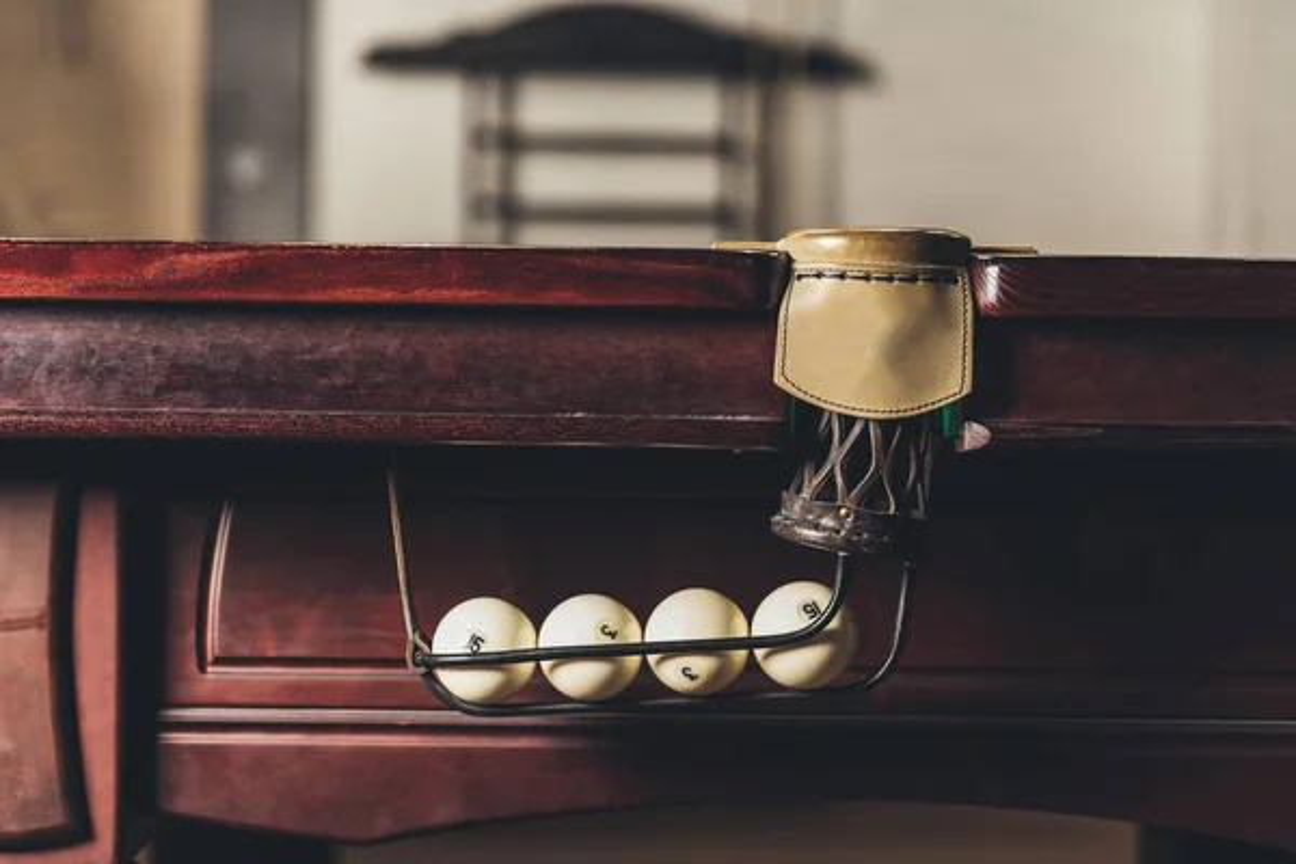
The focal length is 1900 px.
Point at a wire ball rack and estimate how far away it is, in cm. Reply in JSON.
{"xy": [815, 515], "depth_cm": 119.9}
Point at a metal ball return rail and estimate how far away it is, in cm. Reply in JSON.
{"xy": [595, 651], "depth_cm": 121.3}
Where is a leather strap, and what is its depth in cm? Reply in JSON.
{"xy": [875, 338], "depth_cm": 119.5}
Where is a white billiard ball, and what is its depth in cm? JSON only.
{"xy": [484, 638], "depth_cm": 122.3}
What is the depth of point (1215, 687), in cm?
134.3
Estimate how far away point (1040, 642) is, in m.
1.342
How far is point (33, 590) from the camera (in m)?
1.282
